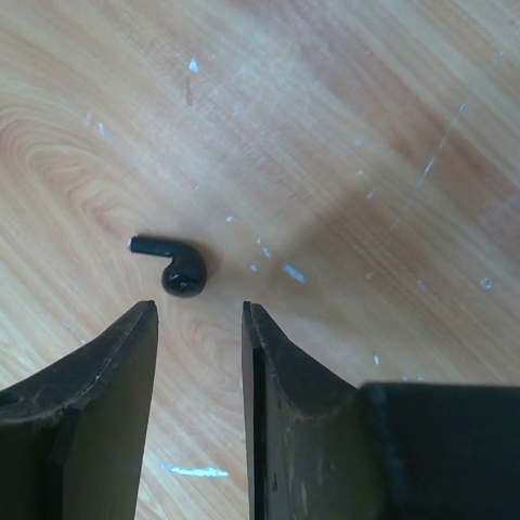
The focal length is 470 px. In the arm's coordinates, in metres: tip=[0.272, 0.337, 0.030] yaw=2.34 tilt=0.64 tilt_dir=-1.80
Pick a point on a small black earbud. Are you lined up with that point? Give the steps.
Small black earbud: pixel (186, 271)
Spot straight below the gripper: (213, 293)
Offset right in the image ≈ -0.006 m
Offset up in the image ≈ 0.010 m
Image right, in the arm's axes = (cos(yaw), sin(yaw)) = (cos(2.34), sin(2.34)) = (-0.696, 0.718)
Image up, in the arm's axes = (-sin(yaw), cos(yaw)) = (-0.718, -0.696)
Move = offset right × image right + offset up × image up = -0.006 × (-0.696, 0.718) + 0.010 × (-0.718, -0.696) = (-0.003, -0.011) m
New position = tip + move = (0.272, 0.337) + (-0.003, -0.011) = (0.269, 0.326) m
Distance to move = √((-0.003)² + (-0.011)²) = 0.011 m
Lined up (within 0.02 m)? 0.011 < 0.02, so yes
